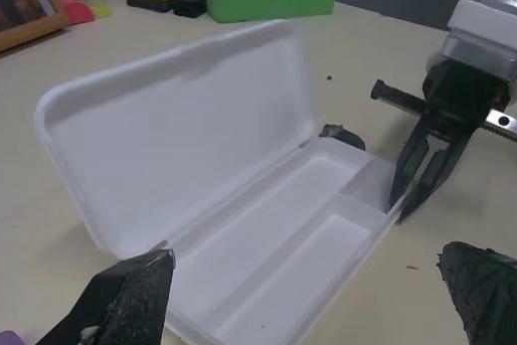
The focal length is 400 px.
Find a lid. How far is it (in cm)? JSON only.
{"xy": [153, 139], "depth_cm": 20.8}
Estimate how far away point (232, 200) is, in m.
0.26
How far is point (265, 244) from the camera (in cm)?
24.6
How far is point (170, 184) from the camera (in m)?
0.22
